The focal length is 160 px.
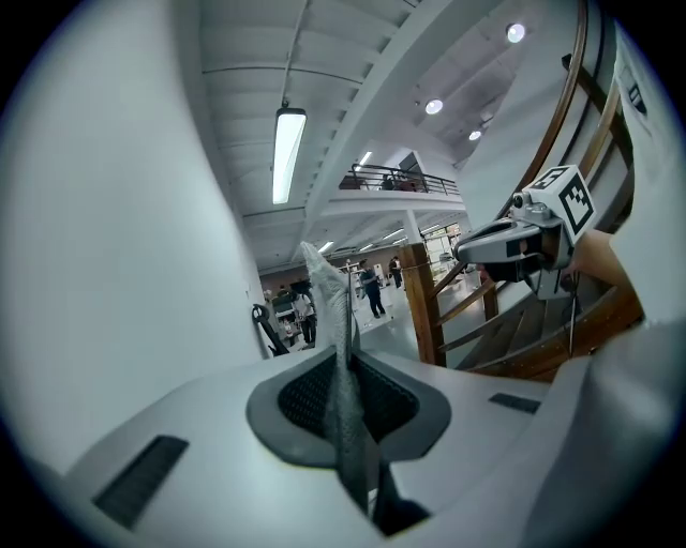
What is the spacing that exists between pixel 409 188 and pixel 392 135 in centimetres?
178.2

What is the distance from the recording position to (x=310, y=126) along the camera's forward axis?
3.793 feet

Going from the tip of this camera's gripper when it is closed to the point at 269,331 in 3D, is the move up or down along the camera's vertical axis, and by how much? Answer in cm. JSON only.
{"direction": "down", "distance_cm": 52.9}

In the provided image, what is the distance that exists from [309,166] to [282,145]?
90.4cm

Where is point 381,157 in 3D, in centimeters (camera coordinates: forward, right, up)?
(475.8, 128.1, 387.5)

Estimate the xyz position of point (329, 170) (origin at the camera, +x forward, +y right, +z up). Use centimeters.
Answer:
(165.2, -15.6, 114.4)

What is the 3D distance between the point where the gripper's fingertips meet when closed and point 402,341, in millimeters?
2634

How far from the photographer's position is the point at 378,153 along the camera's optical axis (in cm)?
455.2

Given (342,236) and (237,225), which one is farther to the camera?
(342,236)

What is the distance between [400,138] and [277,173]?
16.648 ft

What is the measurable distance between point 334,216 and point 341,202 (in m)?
0.30

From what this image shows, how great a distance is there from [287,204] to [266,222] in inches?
18.85

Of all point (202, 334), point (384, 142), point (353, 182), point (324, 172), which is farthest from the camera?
point (384, 142)

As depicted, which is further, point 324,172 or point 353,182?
point 353,182

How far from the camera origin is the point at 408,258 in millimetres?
1087

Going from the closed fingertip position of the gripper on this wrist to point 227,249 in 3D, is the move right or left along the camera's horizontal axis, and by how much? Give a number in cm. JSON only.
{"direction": "left", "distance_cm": 93.2}

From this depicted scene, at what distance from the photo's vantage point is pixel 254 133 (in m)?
1.01

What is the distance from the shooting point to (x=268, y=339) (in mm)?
1824

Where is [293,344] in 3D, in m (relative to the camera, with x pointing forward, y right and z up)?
(1.881, -0.630, -0.917)

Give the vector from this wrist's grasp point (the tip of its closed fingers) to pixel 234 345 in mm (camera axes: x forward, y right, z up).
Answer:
(629, -604, -351)

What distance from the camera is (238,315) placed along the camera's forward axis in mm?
1009

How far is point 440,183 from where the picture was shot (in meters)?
4.83

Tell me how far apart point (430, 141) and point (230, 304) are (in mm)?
7242

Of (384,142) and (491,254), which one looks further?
(384,142)

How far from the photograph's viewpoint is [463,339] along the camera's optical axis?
0.87 m

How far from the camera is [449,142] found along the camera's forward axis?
470.4 cm

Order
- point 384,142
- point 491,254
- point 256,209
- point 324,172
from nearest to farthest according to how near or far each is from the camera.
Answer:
point 491,254 → point 324,172 → point 256,209 → point 384,142
